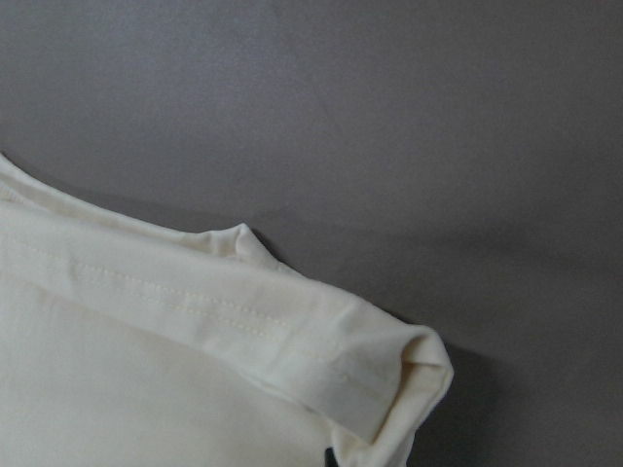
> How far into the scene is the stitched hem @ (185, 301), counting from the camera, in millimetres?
185 mm
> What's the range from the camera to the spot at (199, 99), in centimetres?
19.0 cm
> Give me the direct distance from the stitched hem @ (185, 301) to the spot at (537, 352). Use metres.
0.132 m
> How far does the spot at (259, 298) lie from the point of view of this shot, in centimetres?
17.2 cm
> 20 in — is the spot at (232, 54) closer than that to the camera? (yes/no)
yes
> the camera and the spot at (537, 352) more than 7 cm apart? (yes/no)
yes
